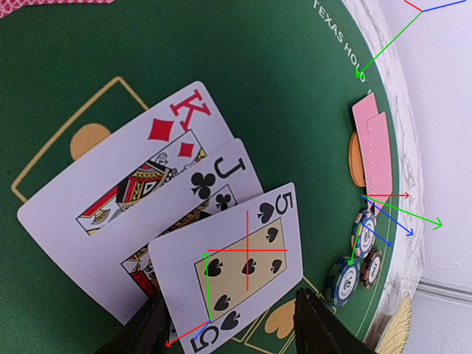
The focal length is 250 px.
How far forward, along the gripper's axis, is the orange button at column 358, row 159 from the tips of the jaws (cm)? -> 10.5 centimetres
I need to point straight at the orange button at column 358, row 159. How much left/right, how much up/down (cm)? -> right by 9.8 centimetres / up by 2.0 centimetres
